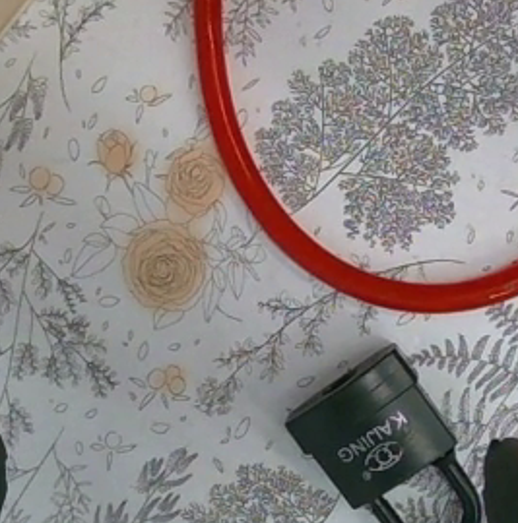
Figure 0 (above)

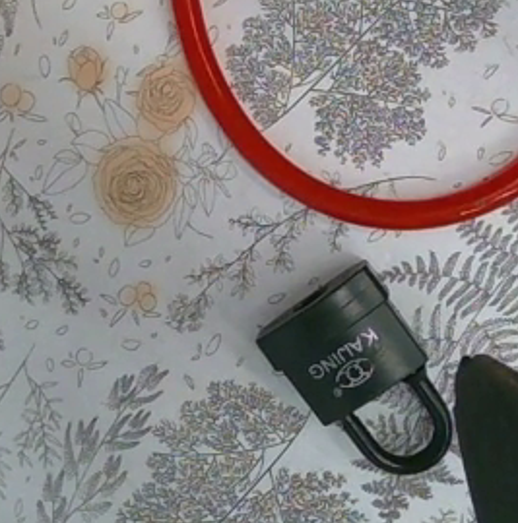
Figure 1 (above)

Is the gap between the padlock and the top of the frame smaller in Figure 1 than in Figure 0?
yes
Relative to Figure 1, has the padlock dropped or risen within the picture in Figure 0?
dropped
